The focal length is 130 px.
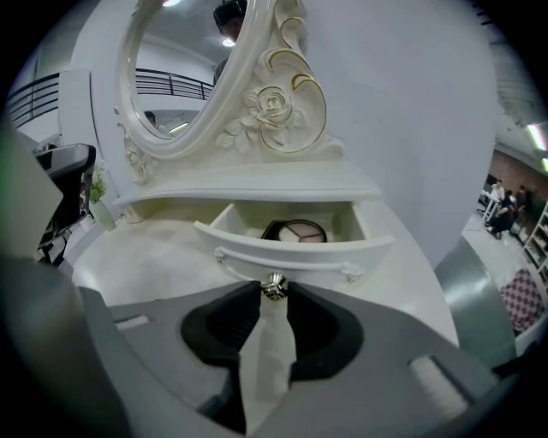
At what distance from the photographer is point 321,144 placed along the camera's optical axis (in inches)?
7.93

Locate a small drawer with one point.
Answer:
(291, 249)

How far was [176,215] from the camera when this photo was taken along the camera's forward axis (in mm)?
311

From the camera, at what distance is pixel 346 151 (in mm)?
226

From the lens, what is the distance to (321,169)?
0.576 feet

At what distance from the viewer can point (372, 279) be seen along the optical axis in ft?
0.44

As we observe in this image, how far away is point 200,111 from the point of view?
191mm

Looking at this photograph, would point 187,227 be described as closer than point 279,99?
No

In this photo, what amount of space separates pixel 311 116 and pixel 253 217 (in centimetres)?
19.3

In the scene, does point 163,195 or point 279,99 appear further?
point 163,195

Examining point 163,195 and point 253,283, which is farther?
point 163,195

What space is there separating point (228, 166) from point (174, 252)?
8.16 inches

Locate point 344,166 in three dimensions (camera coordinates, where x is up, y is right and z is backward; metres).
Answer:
(0.085, 0.113, -0.191)

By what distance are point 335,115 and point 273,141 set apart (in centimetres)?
13.0

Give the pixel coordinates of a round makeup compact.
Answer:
[293,232]

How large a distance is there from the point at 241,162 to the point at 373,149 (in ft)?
0.91

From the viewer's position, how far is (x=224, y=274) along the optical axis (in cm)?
16.3

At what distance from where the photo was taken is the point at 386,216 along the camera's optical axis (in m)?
0.22

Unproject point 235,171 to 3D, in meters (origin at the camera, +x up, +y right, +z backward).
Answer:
(0.083, -0.071, -0.218)
